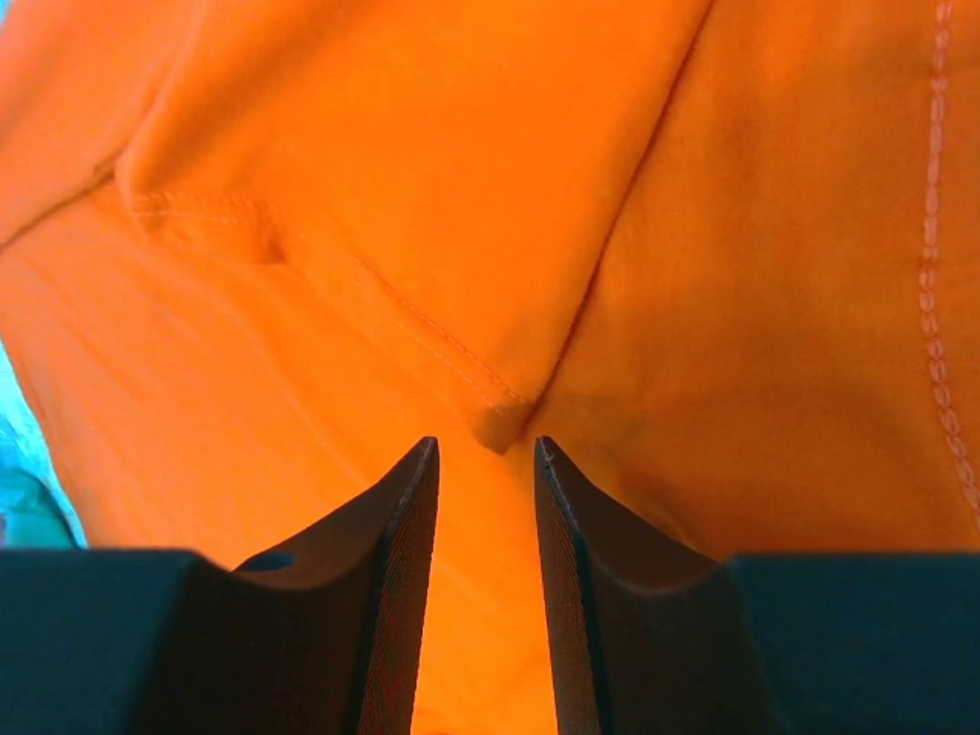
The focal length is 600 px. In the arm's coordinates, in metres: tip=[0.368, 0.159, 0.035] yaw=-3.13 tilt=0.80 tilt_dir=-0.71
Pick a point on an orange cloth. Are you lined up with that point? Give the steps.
Orange cloth: pixel (665, 236)
Going straight down, the gripper lands at: (523, 427)
Error right in the image ≈ 0.035 m
Error up in the image ≈ 0.054 m
Image right, in the arm's axes = (cos(yaw), sin(yaw)) = (cos(-3.13), sin(-3.13)) = (-1.000, -0.012)
Image up, in the arm's axes = (-sin(yaw), cos(yaw)) = (0.012, -1.000)
Move = error right * image right + error up * image up = 0.035 * (-1.000, -0.012) + 0.054 * (0.012, -1.000) = (-0.034, -0.054) m
New position = tip + move = (0.368, 0.159) + (-0.034, -0.054) = (0.334, 0.105) m
Length of the move = sqrt((-0.034)^2 + (-0.054)^2) = 0.064 m
Lined up (within 0.02 m)? 0.064 >= 0.02, so no
